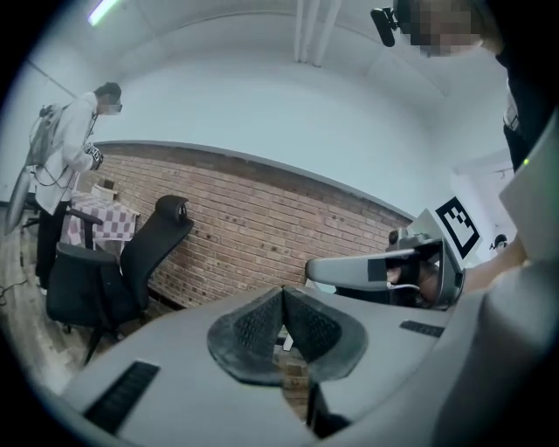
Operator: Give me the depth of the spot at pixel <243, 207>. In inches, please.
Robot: 37.7 inches
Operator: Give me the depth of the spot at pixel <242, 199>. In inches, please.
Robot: 37.8 inches
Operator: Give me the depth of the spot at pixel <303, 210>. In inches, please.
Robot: 38.7 inches
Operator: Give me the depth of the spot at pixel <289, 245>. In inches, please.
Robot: 38.0 inches
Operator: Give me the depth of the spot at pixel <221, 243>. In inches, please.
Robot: 36.8 inches
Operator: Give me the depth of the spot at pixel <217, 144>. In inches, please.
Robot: 32.8 inches
